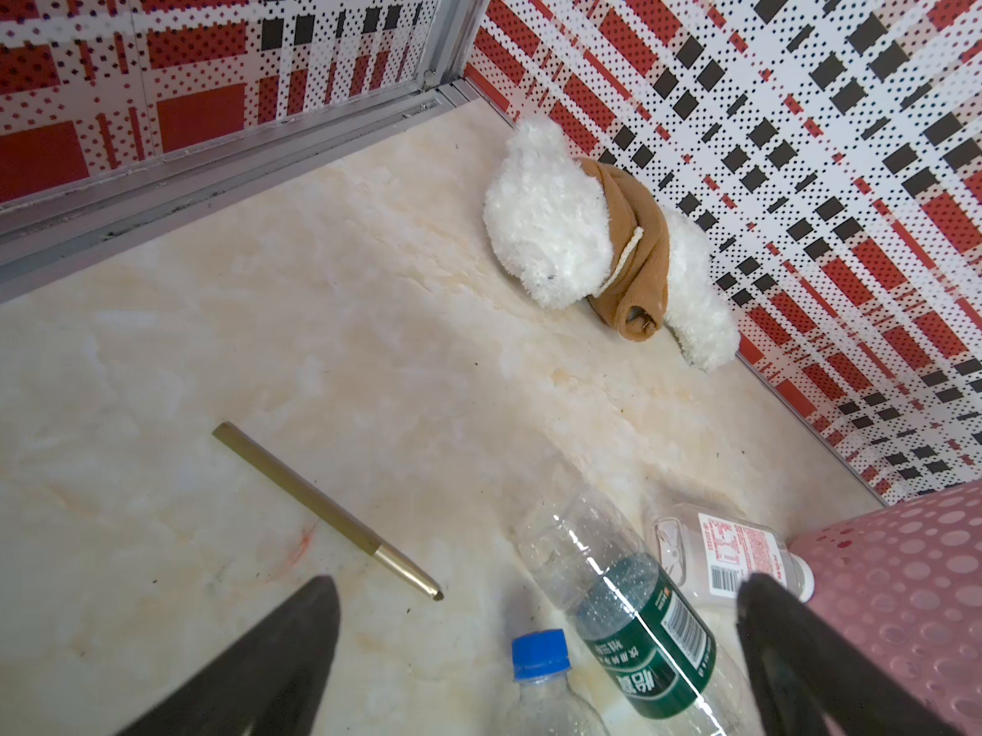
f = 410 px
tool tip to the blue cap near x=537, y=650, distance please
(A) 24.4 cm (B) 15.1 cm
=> B
